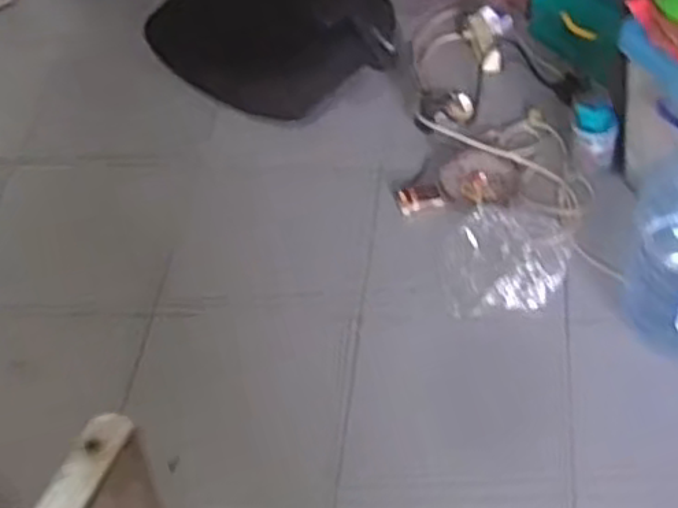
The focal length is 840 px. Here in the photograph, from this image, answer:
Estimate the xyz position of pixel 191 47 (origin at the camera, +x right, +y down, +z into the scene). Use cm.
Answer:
(-33.2, -48.6, 216.1)

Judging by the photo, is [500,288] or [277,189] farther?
[277,189]

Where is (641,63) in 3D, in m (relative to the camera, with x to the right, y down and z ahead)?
(0.556, -0.352, 1.492)

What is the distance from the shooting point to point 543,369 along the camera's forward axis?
151.5 cm

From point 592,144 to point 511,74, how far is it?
14.40 inches

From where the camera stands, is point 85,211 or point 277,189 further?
point 277,189

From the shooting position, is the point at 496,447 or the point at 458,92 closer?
the point at 496,447

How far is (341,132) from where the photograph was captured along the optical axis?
2.051m

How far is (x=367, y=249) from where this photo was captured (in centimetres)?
177.2

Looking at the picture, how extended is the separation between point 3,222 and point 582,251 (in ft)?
3.507

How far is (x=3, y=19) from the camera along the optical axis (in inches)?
98.88

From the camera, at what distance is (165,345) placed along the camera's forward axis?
1.751 metres

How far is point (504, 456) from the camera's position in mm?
1424

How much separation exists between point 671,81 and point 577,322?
48.3 centimetres

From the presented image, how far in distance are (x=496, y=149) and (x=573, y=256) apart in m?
0.345

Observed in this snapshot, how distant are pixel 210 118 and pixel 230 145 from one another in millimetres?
91

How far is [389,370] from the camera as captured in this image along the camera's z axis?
1.561 m

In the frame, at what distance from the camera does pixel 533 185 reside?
1.776 m

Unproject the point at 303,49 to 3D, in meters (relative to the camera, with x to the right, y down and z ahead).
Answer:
(-0.071, -0.489, 2.136)

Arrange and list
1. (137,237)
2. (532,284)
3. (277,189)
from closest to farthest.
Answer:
(532,284) < (137,237) < (277,189)

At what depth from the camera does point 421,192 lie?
182.9 cm

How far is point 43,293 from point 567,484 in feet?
3.291

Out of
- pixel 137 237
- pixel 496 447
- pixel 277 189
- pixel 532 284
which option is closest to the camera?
pixel 496 447
